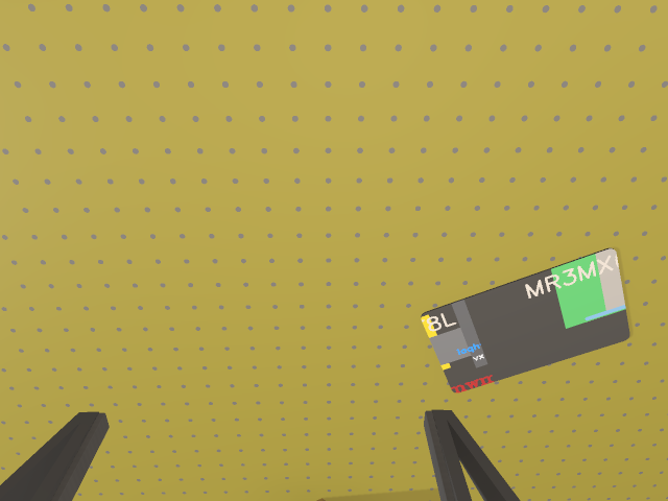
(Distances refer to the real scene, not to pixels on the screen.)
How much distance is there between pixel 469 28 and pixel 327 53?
1.88 inches

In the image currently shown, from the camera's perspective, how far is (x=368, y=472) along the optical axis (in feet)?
0.893

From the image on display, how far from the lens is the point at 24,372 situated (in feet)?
0.758

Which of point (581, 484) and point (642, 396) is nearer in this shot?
point (642, 396)

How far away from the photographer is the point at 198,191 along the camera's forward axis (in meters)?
0.188

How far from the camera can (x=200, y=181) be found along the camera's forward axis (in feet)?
0.608

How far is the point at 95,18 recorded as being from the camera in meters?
0.157

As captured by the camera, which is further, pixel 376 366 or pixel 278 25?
pixel 376 366

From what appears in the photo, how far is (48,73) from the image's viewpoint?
16.5 cm

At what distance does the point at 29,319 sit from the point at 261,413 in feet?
0.380

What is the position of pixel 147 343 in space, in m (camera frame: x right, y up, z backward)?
(-0.086, -0.043, -0.224)

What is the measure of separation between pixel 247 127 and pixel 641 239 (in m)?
0.166

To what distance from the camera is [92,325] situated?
8.59 inches

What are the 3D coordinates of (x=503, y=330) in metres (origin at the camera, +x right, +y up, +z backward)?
(0.078, -0.037, -0.223)

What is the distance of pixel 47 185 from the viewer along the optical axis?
0.185 m

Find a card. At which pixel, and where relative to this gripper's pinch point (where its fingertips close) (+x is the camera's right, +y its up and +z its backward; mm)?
[530,321], offset (103, 3, -119)

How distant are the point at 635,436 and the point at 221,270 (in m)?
0.235

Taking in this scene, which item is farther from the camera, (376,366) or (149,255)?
(376,366)
